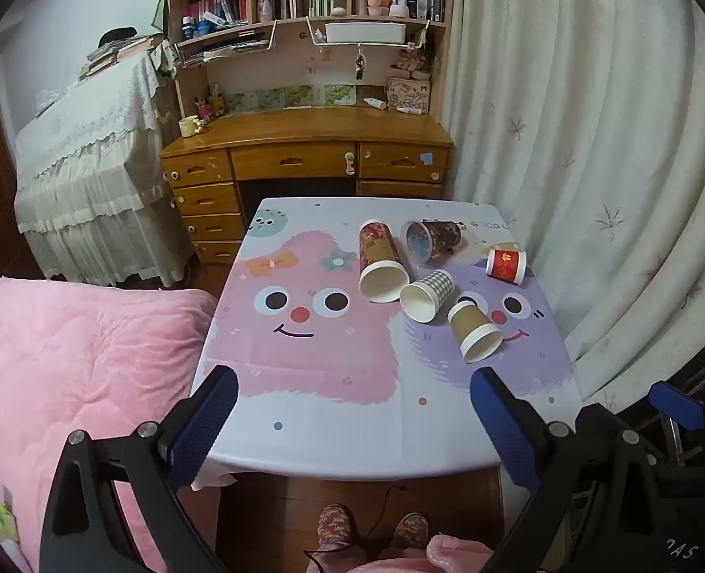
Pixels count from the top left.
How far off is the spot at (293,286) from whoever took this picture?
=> Somewhere near 25.2 inches.
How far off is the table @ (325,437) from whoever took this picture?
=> Somewhere near 16.6 inches.
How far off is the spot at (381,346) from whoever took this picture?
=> Somewhere near 21.4 inches.
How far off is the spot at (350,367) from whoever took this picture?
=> Somewhere near 20.2 inches.
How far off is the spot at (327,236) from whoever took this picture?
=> Somewhere near 30.4 inches.
